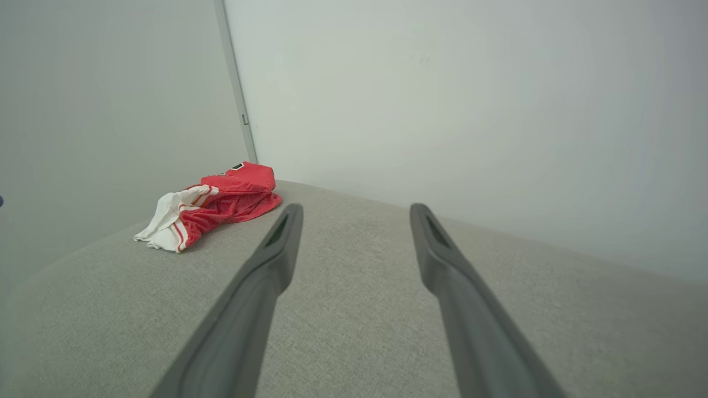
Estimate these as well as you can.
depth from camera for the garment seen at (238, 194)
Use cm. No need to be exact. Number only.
46

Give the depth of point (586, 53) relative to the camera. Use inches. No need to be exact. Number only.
16

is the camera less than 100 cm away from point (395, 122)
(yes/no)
Yes

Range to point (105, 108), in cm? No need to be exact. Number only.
65

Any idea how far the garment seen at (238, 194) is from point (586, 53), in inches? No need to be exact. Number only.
24

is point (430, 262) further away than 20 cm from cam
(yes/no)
No

